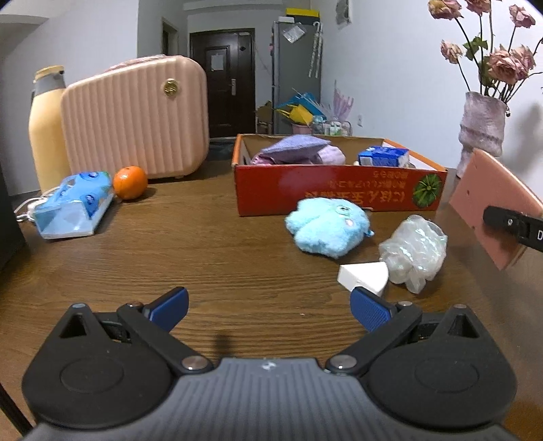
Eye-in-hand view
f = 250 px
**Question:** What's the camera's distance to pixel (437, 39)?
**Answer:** 71.2 cm.

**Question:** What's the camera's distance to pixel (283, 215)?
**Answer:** 34.1 cm.

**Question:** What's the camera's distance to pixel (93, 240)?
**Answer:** 28.6 cm.

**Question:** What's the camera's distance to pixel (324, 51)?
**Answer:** 234.4 cm.

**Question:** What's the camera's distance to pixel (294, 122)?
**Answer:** 262.7 cm.

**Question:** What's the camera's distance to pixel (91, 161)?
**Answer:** 40.7 cm.

